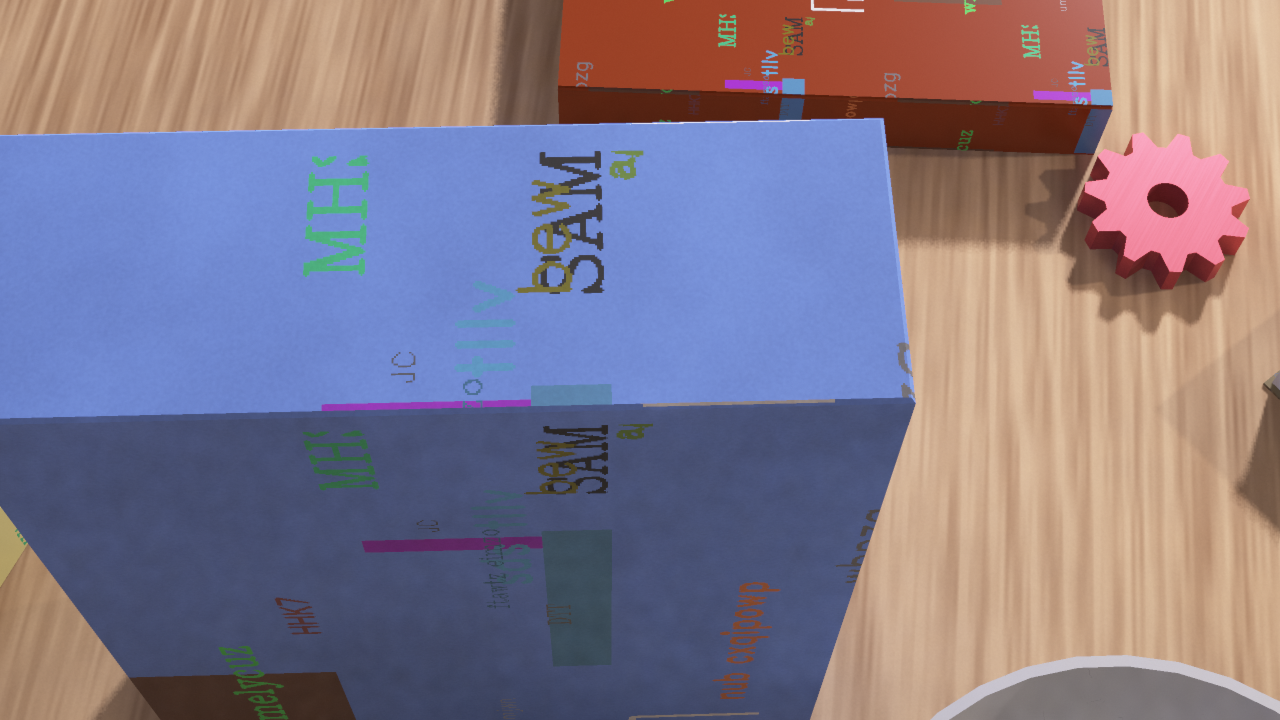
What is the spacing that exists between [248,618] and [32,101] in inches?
10.88

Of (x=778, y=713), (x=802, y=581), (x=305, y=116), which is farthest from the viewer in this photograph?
(x=305, y=116)

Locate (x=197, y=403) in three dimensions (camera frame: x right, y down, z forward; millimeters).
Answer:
(-75, 7, 313)

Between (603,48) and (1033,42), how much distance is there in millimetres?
138

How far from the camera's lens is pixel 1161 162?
1.934 ft

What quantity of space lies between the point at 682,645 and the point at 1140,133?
266 millimetres

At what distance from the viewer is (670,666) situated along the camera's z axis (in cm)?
43.9

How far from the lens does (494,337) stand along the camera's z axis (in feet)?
1.05

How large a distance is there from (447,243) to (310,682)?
156 millimetres

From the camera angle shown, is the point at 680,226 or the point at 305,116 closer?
the point at 680,226

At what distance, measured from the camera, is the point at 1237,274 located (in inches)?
22.97

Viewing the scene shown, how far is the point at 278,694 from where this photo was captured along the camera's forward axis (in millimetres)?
448

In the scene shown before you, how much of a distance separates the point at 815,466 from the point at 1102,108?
0.29 metres

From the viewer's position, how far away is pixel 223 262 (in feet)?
1.07

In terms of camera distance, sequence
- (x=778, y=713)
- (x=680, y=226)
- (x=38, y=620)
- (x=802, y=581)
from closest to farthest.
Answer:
(x=680, y=226) → (x=802, y=581) → (x=778, y=713) → (x=38, y=620)

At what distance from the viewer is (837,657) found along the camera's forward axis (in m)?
0.52

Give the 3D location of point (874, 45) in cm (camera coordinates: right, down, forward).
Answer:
(7.5, -10.1, 59.0)

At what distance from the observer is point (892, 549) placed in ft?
1.77

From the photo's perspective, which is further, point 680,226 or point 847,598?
point 847,598

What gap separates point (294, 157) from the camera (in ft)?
1.10

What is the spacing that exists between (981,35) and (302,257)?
1.074 ft

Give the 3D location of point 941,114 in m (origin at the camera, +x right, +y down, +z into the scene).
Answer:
(0.096, -0.078, 0.586)

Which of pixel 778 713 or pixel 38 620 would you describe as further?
pixel 38 620
